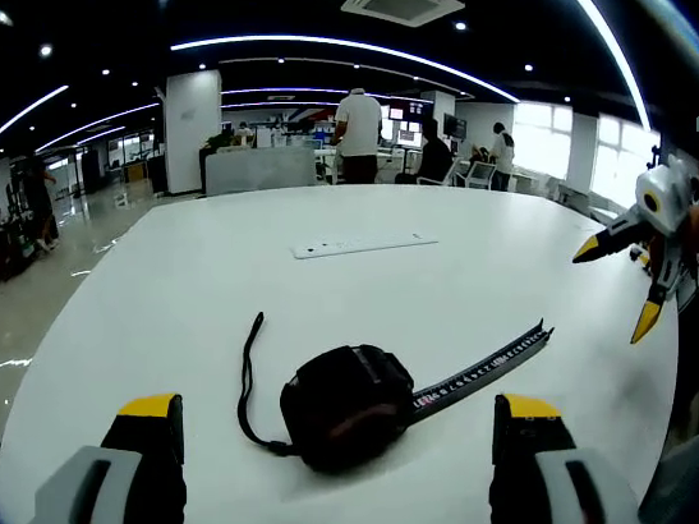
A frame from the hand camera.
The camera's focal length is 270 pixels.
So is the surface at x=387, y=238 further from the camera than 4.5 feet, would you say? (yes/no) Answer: No
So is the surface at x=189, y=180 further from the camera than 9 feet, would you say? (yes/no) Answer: Yes
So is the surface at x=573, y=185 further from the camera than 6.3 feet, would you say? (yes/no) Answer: Yes
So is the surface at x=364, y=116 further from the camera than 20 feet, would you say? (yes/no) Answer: No
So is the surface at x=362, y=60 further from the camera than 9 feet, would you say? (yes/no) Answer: Yes
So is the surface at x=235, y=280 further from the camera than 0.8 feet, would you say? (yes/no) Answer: Yes
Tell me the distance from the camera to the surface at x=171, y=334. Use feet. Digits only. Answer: 0.9
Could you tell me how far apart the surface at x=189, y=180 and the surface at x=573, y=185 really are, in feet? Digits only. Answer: 26.1
